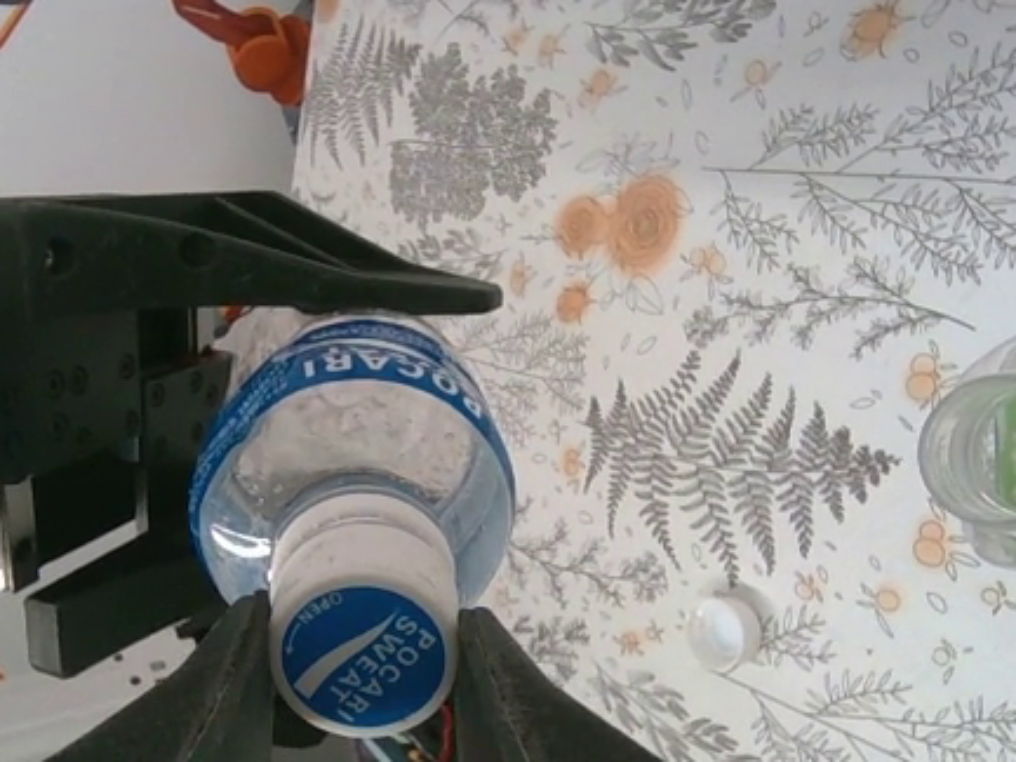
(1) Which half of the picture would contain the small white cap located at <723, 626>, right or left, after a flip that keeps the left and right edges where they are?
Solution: right
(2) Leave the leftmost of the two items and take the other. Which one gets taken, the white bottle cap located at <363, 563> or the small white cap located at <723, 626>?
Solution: the small white cap
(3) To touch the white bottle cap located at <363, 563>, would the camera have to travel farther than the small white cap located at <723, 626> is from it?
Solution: no
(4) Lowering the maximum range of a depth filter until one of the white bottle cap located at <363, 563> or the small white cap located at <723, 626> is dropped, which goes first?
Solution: the small white cap
